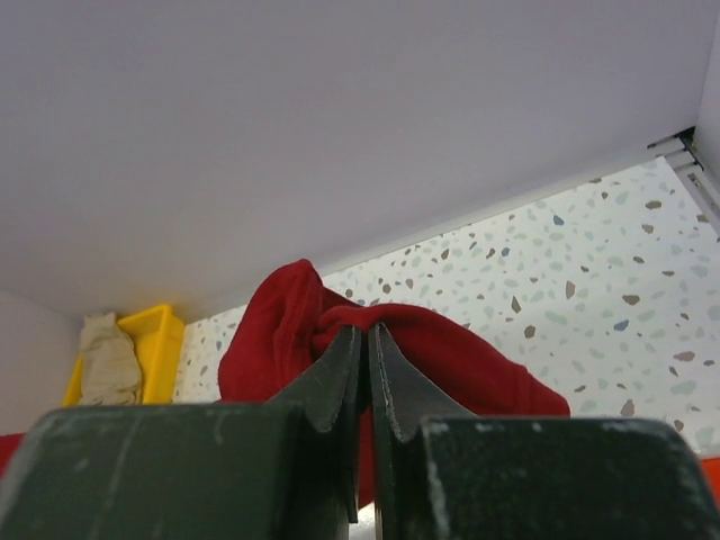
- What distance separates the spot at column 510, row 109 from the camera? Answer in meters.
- 0.590m
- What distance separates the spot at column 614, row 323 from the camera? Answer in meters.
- 0.555m
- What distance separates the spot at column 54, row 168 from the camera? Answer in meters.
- 0.610m
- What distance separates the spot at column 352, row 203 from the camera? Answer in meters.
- 0.712m
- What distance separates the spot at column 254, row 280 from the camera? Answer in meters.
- 0.866m
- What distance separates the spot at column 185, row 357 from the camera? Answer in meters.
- 0.871m
